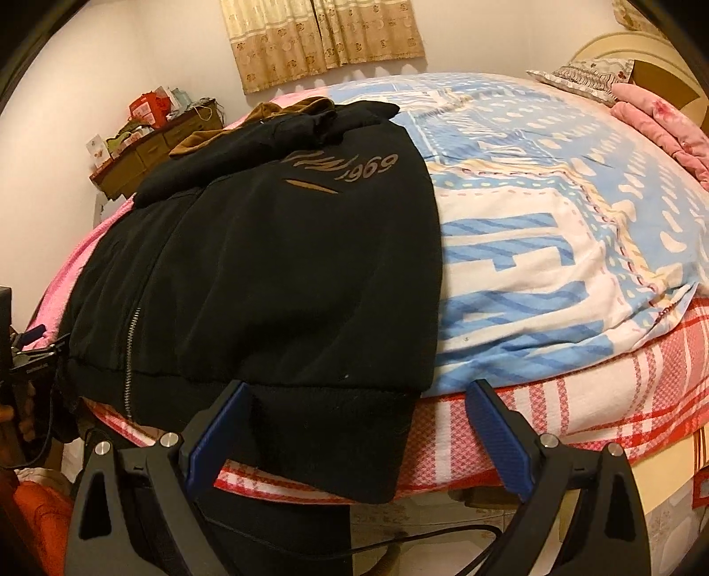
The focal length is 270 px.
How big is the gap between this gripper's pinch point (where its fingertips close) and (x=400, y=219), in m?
0.086

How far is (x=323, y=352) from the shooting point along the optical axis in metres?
0.113

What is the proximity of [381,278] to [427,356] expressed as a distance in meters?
0.040

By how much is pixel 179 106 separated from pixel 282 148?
239.6 centimetres

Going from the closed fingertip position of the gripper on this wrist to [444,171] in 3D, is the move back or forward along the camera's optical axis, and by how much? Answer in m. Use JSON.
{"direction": "forward", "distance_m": 0.051}

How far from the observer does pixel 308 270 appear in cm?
13.6

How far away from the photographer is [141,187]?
0.997 ft

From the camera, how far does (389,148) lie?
0.190 meters

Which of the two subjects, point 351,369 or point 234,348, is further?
point 234,348

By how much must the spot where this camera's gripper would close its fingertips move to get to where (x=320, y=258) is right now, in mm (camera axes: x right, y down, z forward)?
(-20, -61, 9)

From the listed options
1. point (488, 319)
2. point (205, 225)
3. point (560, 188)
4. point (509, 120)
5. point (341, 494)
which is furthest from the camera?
point (509, 120)

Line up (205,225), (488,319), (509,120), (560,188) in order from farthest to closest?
1. (509,120)
2. (205,225)
3. (560,188)
4. (488,319)

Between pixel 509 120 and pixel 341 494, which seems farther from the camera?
pixel 509 120

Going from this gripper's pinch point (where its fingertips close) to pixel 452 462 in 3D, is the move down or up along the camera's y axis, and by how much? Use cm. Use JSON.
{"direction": "down", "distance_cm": 3.2}

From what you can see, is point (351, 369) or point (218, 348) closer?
point (351, 369)

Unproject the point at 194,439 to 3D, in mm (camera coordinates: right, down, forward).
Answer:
(-51, 42, 66)

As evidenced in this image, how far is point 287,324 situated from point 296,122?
25.2cm

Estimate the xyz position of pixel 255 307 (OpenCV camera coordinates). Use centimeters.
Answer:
(-5.1, 0.1, 13.0)

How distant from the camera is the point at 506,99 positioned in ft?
1.105

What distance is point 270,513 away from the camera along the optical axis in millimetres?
128

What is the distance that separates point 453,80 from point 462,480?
0.931 metres

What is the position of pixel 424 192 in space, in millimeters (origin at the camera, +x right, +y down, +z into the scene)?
(40, -67, 148)

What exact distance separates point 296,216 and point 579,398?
182 millimetres

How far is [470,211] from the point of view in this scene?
15.2cm

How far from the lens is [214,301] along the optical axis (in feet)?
0.446

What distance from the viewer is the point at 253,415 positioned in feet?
0.353

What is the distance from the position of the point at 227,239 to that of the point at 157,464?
0.475 ft
